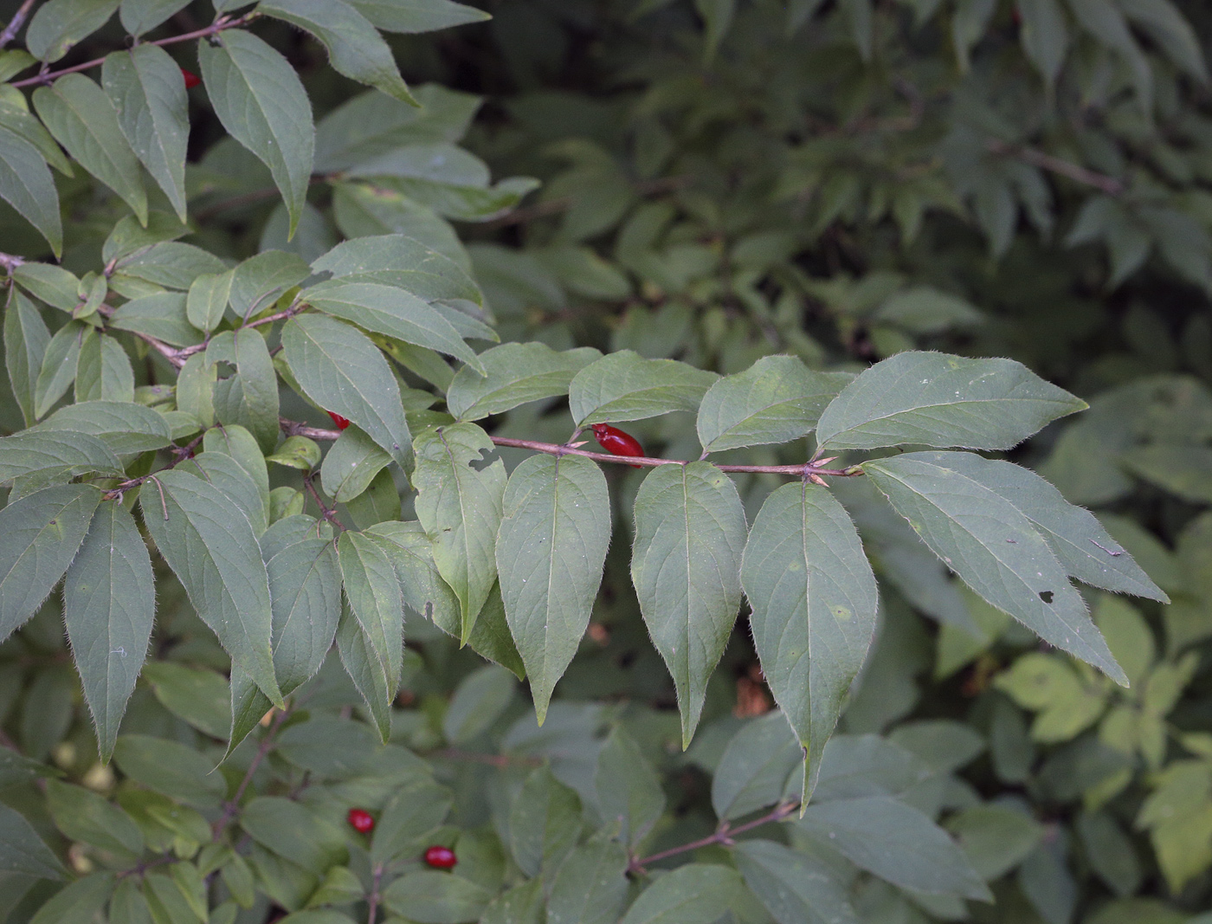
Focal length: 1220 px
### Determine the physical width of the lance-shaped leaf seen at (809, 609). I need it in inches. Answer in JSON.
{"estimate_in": 1.1}

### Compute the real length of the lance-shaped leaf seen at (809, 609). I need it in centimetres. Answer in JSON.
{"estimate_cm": 7.0}

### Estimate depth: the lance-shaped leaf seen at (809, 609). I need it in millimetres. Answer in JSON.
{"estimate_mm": 268}

